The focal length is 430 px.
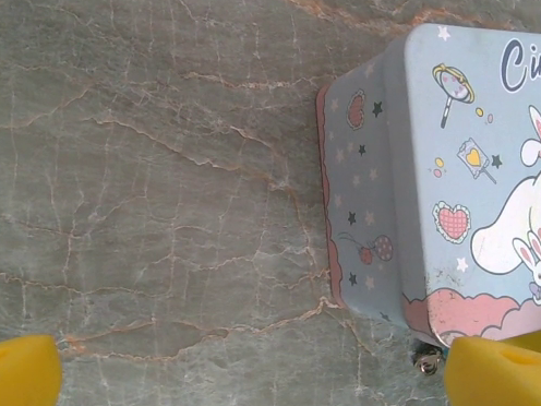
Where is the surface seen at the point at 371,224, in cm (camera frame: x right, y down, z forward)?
(4.4, 0.9, 19.1)

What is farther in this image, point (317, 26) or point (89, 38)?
point (317, 26)

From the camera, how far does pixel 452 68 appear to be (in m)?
0.176

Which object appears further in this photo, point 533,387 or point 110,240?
point 110,240

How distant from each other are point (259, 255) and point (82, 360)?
9.4cm

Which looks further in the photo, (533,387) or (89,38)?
(89,38)

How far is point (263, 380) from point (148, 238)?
3.62 inches

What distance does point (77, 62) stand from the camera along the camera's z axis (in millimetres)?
188

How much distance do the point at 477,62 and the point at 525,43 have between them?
0.031m

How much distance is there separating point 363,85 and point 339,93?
21 millimetres

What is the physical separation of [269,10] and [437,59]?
0.098 m

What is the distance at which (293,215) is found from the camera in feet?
0.745

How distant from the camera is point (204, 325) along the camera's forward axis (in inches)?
8.08

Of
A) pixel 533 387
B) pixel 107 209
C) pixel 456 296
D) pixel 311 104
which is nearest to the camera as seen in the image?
pixel 533 387

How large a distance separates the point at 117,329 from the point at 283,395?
91 millimetres

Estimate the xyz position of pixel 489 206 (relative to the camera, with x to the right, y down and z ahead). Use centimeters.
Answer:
(8.9, 0.2, 17.9)

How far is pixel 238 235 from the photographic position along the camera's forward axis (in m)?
0.214

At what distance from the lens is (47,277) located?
0.179 m

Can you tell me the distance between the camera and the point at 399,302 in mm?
175

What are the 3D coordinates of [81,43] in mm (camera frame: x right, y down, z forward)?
(-86, -73, 189)

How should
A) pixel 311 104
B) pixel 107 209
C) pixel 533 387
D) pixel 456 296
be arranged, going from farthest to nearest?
1. pixel 311 104
2. pixel 107 209
3. pixel 456 296
4. pixel 533 387

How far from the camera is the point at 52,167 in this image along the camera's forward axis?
0.596 feet

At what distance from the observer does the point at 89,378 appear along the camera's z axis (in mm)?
184
